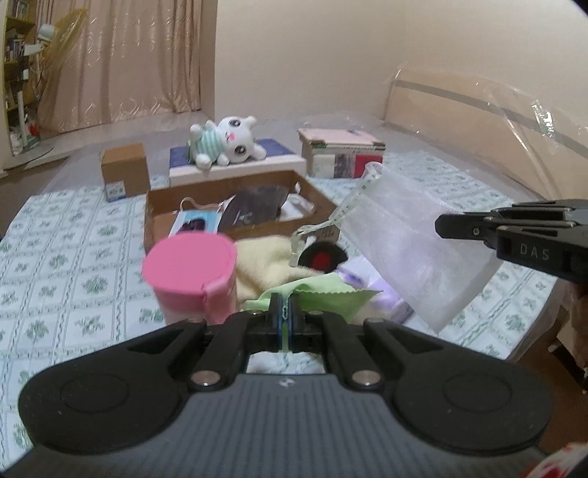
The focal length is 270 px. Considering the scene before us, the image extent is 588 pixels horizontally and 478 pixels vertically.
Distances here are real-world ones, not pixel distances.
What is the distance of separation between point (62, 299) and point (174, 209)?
0.999 feet

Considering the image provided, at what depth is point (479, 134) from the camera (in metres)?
1.15

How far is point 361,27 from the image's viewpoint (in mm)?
1371

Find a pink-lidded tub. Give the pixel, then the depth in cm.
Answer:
(191,268), 22.7 cm

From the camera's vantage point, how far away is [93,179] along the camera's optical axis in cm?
69.5

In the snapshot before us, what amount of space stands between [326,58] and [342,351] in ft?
5.78

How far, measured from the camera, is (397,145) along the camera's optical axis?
120.6cm

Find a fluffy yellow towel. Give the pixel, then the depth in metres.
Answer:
[265, 261], 0.353 metres

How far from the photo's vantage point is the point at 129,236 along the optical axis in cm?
47.5

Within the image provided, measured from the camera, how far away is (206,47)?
1368 mm

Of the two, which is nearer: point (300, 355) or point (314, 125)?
point (300, 355)

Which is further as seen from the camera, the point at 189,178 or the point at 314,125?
the point at 314,125

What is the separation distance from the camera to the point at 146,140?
3.499 feet

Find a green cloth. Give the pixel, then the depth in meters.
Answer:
(320,296), 0.153 meters

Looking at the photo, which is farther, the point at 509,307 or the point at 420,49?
the point at 420,49

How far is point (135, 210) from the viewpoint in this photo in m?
0.56

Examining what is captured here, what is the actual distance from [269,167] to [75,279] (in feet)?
1.68

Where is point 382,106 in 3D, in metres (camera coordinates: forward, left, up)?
(1.752, -0.698, 0.912)

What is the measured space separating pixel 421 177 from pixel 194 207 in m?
0.72

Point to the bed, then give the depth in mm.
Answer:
(74, 235), 454 mm

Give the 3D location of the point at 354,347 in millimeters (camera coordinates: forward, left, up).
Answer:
(74, -20, -34)
